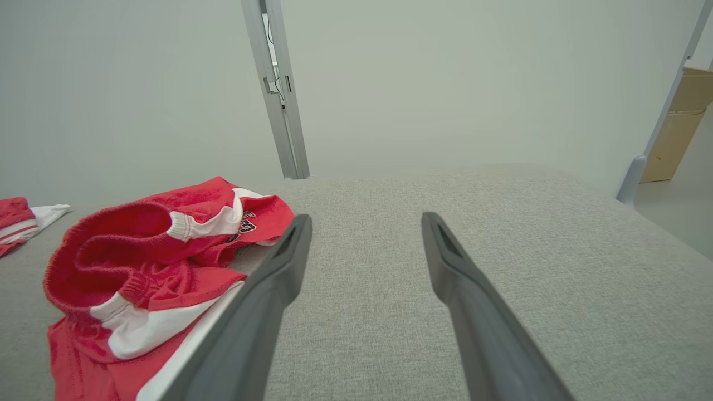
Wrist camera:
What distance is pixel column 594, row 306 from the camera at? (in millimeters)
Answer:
It's about 215 millimeters away.
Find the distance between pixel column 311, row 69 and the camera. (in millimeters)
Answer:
It's 645 millimeters away.
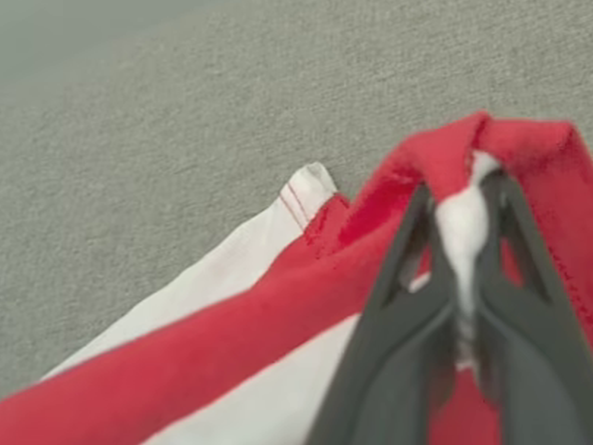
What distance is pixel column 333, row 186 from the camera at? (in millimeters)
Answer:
It's about 261 millimeters away.
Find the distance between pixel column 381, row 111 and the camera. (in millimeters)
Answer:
It's 268 millimeters away.
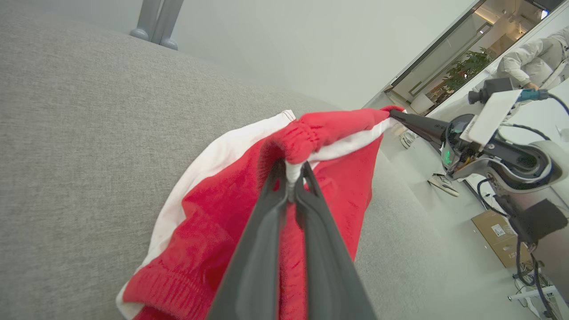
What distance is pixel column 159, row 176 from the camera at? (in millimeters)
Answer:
It's about 171 millimeters away.
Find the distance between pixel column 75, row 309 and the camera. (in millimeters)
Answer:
It's 103 millimeters away.
